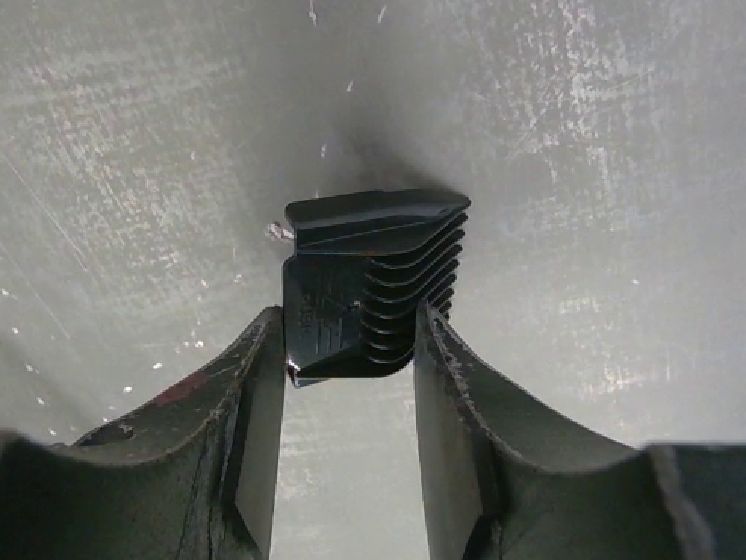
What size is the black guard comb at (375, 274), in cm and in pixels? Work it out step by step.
True size ≈ 4.7 cm
Opposite edges: (374, 190), (378, 377)
Apparent size = √((378 - 374)² + (377 - 190)²) = 187 px
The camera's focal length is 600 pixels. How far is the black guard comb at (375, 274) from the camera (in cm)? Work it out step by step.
Depth = focal length · true size / apparent size = 600 · 4.7 / 187 = 15.1 cm
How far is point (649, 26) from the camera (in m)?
0.129
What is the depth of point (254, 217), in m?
0.156
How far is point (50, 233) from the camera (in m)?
0.160
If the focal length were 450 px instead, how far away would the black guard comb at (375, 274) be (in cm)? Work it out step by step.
Depth = focal length · true size / apparent size = 450 · 4.7 / 187 = 11.3 cm
